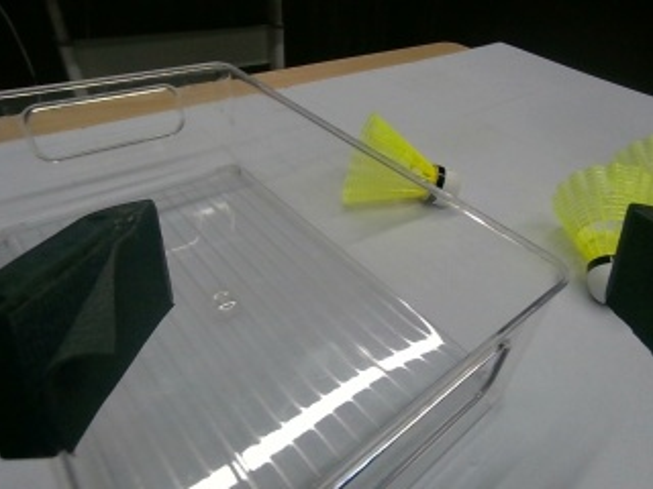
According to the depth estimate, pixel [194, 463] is 6.8 in from the camera.
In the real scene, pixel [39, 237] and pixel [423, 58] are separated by 20.6 in, point to point.
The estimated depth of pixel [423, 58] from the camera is 24.1 in.
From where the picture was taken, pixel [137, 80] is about 10.8 in away.
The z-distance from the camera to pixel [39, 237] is 10.8 in.
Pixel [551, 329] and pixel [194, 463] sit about 7.3 in from each other.
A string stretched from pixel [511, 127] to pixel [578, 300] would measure 9.7 in.
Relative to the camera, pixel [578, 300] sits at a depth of 9.8 in.
